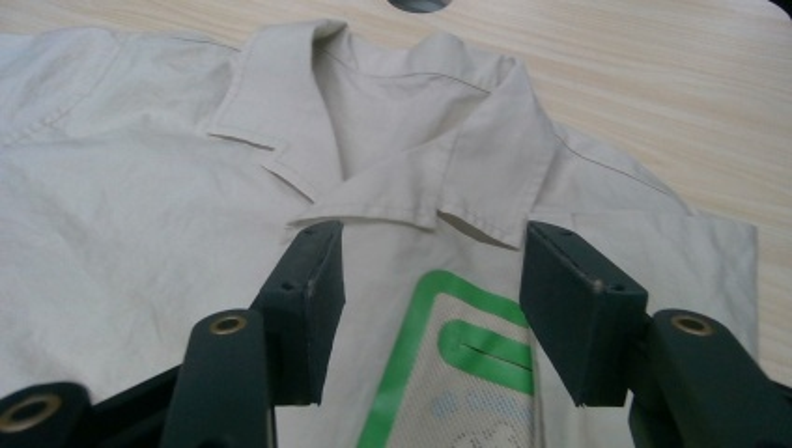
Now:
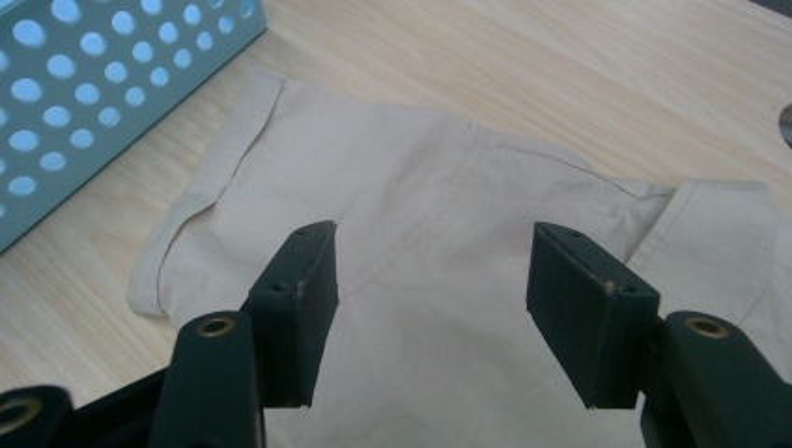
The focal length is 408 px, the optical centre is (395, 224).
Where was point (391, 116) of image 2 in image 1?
[54, 43]
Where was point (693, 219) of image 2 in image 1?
[268, 48]
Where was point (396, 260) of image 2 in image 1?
[48, 140]
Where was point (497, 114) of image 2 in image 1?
[151, 25]
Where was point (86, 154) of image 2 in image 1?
out of view
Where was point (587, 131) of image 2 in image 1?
[227, 22]
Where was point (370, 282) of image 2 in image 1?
[22, 160]
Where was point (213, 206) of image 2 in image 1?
out of view
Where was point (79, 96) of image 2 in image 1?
out of view
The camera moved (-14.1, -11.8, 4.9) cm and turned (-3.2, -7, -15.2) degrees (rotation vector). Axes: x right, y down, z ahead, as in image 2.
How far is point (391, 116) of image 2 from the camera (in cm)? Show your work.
Match in image 1: (54, 43)
Lens distortion: small
Without the rotation = (54, 43) rotated by (3.2, 7, 15.2) degrees = (179, -42)
Shift in x = 179 − 391 = -212 px
Pixels from centre = 179 − 395 = -216 px
Depth = (focal length × move right − pixels from centre × move ahead) ÷ shift = (408 × (-14.1) − (-216) × 4.9) ÷ (-212) = (-5752.8 − (-1058.4)) ÷ (-212) = -4694.4 ÷ (-212) = 22.1 cm
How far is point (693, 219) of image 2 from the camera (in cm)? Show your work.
Match in image 1: (268, 48)
Lens distortion: small
Without the rotation = (268, 48) rotated by (3.2, 7, 15.2) degrees = (371, 4)
Shift in x = 371 − 693 = -322 px
Pixels from centre = 371 − 395 = -24 px
Depth = (focal length × move right − pixels from centre × move ahead) ÷ shift = (408 × (-14.1) − (-24) × 4.9) ÷ (-322) = (-5752.8 − (-117.6)) ÷ (-322) = -5635.2 ÷ (-322) = 17.5 cm
